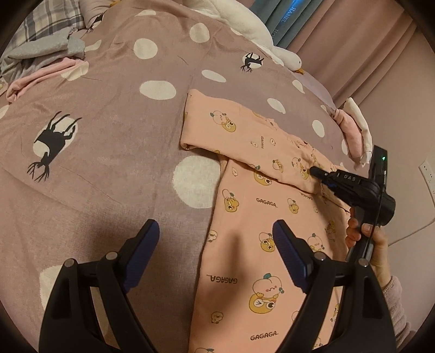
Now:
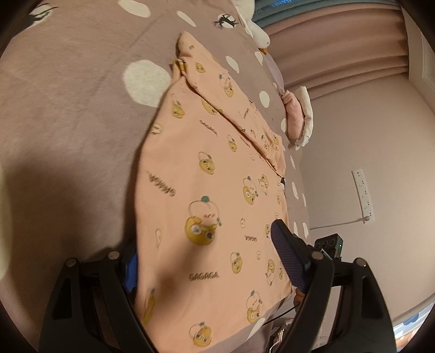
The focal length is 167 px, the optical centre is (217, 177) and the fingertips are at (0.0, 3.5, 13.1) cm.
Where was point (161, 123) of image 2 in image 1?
[216, 228]
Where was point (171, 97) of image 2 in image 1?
[223, 194]
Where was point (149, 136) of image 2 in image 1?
[207, 245]
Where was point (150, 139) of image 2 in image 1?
[207, 247]
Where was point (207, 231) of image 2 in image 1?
[268, 302]
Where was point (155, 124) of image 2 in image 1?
[210, 231]
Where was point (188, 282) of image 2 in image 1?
[249, 341]
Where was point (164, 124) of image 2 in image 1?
[219, 227]
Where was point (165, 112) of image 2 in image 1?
[221, 213]
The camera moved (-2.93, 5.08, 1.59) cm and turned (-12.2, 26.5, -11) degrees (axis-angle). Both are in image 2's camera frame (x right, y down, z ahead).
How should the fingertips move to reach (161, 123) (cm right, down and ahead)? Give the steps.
Same point in image 1: (216, 228)
Lens distortion: too large to triangulate
Depth: about 12.8 cm
Right of the camera: about -4.6 cm
Down from the camera: about -4.4 cm
From the fingertips = (right, down, depth) - fingertips = (-4.6, -4.4, 12.8) - (0.0, 3.5, 13.1) = (-4.6, -7.9, -0.3) cm
Would closing now pinch that exact spot? no
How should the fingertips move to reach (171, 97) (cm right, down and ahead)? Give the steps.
Same point in image 1: (223, 194)
Lens distortion: too large to triangulate
Depth: about 14.6 cm
Right of the camera: about -4.5 cm
Down from the camera: about -7.9 cm
From the fingertips = (right, down, depth) - fingertips = (-4.5, -7.9, 14.6) - (0.0, 3.5, 13.1) = (-4.5, -11.4, 1.5) cm
Would closing now pinch that exact spot? no
